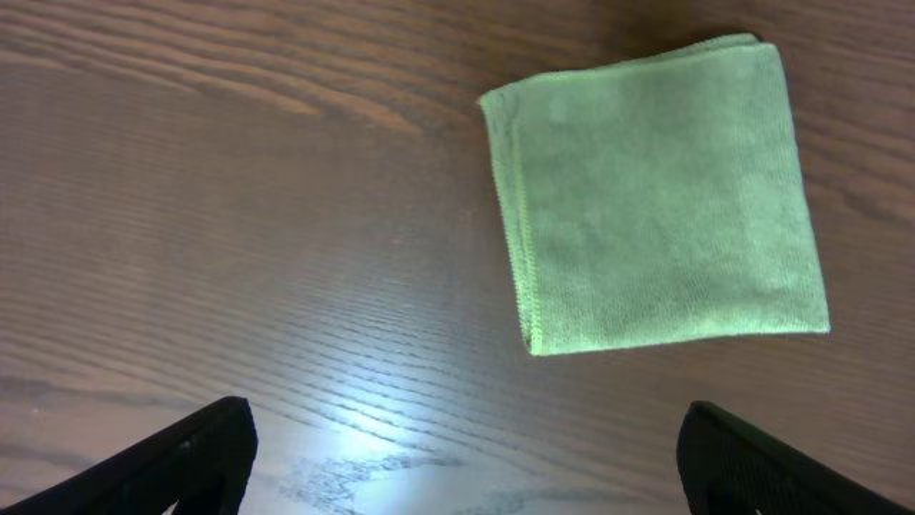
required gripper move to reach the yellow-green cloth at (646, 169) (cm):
10 to the right / 1 up / 17 forward
